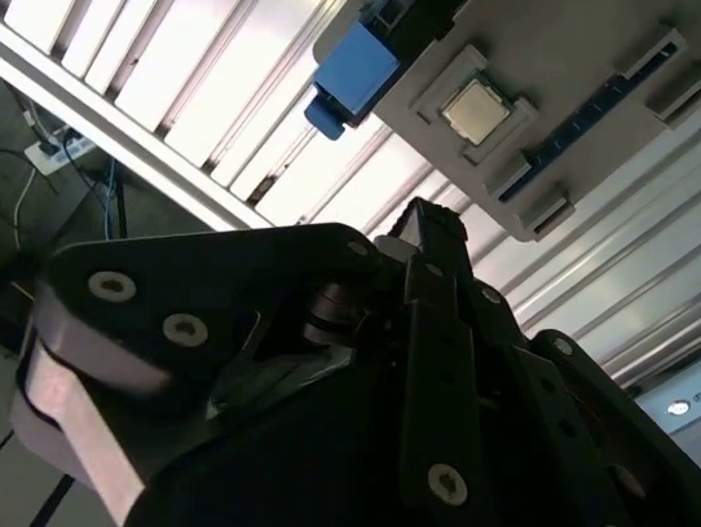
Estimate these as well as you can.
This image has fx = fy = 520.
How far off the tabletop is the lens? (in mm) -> 356
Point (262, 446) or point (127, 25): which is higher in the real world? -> point (262, 446)
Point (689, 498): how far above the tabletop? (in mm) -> 300
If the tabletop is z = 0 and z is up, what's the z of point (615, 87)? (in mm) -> 21
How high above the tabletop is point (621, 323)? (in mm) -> 0
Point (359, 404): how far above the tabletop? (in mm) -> 299
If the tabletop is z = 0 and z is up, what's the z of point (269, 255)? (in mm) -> 272
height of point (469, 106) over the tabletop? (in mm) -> 21
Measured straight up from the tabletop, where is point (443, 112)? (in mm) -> 20
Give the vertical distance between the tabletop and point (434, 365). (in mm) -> 291
